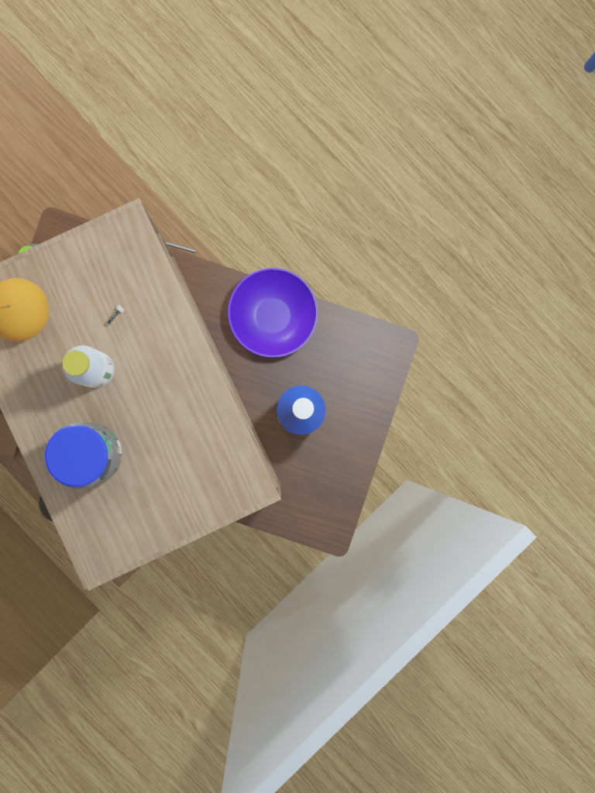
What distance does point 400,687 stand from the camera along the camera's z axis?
2.481 metres

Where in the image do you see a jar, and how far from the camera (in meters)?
(83, 454), 1.253 meters

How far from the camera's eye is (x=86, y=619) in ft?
7.617

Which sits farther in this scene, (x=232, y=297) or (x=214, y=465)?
(x=232, y=297)

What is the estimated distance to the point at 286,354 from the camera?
1742mm

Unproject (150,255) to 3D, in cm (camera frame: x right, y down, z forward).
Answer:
(-19.4, -18.6, 137.2)

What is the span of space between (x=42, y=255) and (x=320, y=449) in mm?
630

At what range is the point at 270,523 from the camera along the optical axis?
1786 millimetres

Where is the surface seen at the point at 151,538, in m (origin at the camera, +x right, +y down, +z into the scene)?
(-0.192, 0.186, 1.360)

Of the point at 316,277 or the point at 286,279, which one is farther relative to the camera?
the point at 316,277

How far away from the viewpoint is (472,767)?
2478mm

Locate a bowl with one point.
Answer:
(273, 312)

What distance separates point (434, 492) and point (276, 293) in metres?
0.537

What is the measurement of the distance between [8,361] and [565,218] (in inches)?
63.07

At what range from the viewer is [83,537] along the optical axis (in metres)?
1.358

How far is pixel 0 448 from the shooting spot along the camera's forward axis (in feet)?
5.766

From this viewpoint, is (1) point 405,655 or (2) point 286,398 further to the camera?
(2) point 286,398

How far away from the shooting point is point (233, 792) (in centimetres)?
135.0

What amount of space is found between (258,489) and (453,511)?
48.7 centimetres
